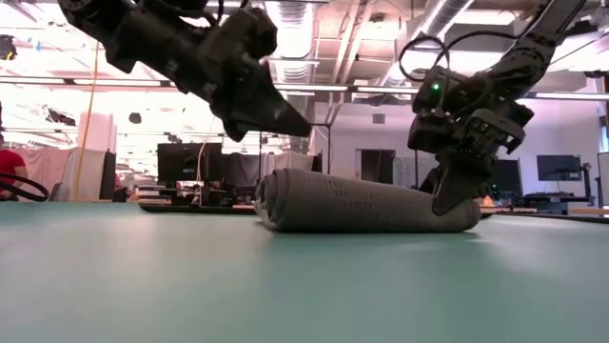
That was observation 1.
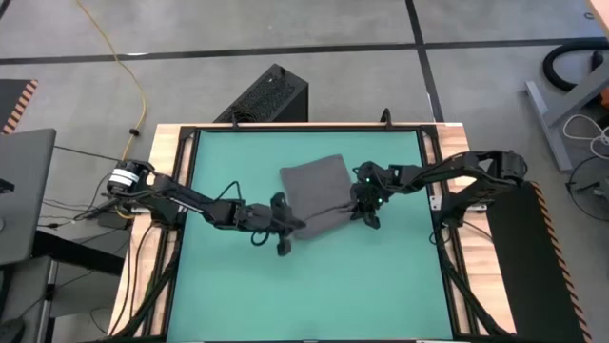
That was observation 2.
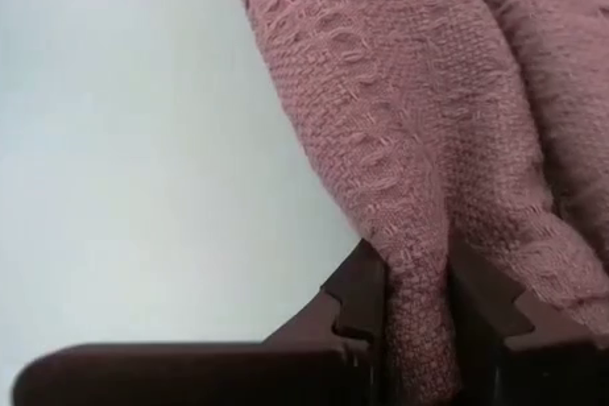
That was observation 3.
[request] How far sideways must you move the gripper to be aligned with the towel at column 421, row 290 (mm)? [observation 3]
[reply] 2 to the right
